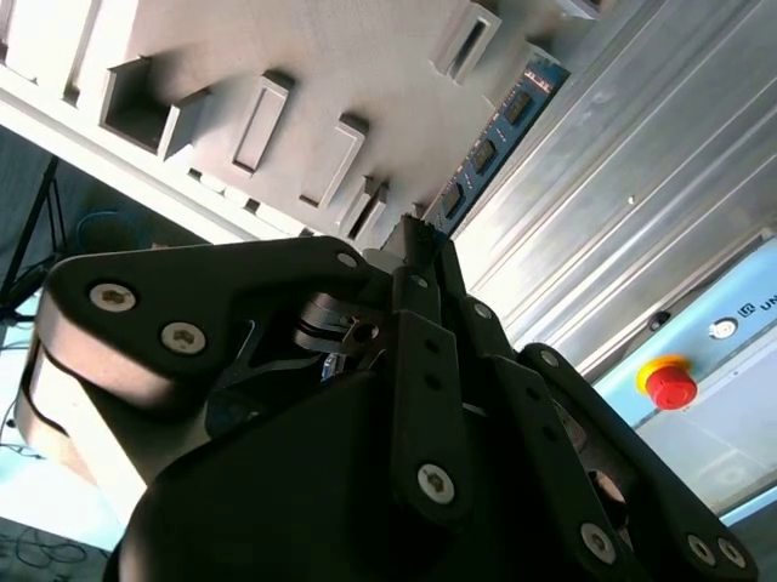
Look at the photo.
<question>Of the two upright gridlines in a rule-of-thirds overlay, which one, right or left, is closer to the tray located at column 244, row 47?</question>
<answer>Left.</answer>
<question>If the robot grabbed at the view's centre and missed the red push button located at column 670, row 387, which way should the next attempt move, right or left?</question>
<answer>Right.</answer>
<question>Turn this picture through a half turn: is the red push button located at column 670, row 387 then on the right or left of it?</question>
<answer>Left.</answer>
